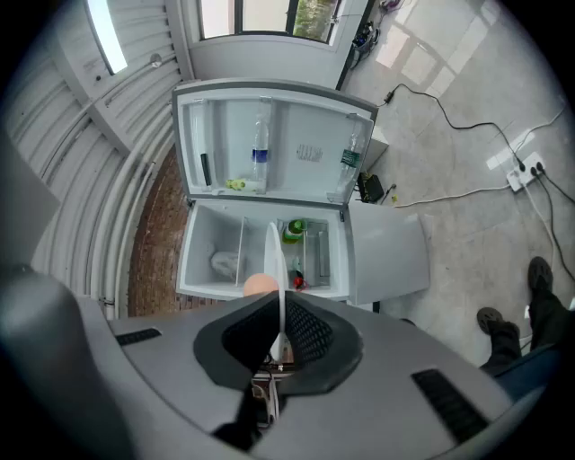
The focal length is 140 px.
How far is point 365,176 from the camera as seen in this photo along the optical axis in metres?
1.473

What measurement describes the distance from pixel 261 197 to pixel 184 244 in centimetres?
44.2

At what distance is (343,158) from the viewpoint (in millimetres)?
486

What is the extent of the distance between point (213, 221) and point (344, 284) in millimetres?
836

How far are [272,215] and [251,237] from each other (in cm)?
35.7

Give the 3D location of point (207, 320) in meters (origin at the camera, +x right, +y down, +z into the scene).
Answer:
(-0.040, 0.047, 0.055)

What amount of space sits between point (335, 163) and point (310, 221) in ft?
1.246

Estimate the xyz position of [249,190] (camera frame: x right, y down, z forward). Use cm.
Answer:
(-15.0, -14.7, 50.6)

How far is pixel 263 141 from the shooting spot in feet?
1.324

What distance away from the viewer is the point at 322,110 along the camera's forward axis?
37.3cm

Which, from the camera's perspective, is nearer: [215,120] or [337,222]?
[215,120]

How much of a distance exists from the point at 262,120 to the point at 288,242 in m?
0.759

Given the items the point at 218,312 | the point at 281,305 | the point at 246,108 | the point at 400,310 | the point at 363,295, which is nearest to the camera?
the point at 218,312

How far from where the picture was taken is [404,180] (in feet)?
3.109

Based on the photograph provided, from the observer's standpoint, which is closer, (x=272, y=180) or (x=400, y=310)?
(x=272, y=180)

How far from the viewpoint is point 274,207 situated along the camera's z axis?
698mm

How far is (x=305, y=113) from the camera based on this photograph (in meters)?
0.385

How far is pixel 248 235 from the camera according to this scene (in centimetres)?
103.8

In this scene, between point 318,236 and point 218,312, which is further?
point 318,236

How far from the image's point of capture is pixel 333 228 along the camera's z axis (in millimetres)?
738

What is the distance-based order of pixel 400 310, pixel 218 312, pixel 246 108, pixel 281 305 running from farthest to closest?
pixel 400 310 > pixel 246 108 > pixel 281 305 > pixel 218 312

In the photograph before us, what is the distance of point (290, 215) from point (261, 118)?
509 millimetres

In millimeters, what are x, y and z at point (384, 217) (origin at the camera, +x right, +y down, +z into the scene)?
(555, -63, 685)
